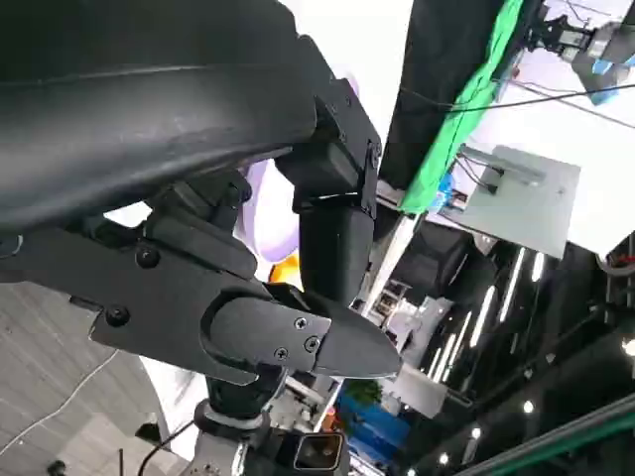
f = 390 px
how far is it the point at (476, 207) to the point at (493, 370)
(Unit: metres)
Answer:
3.88
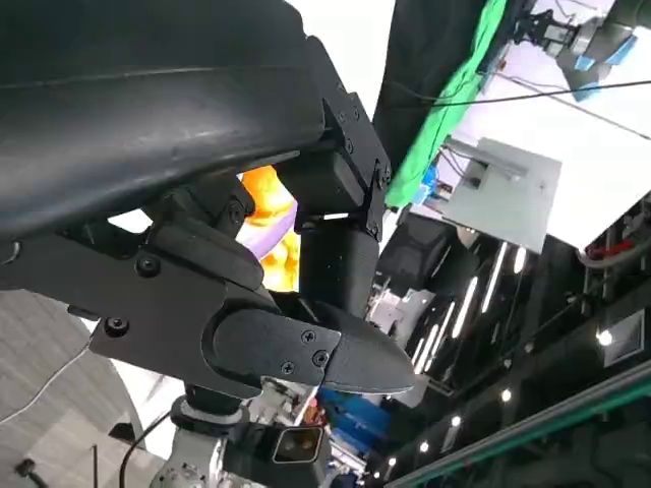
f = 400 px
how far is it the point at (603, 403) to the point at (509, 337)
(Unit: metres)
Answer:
1.64
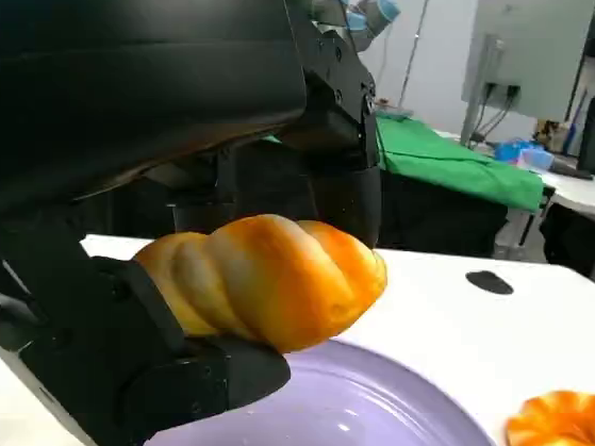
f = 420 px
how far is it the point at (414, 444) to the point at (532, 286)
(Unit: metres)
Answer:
0.39
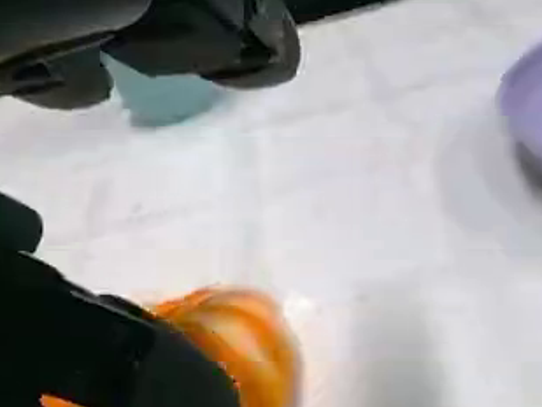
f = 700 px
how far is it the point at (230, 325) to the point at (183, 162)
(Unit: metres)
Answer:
0.22
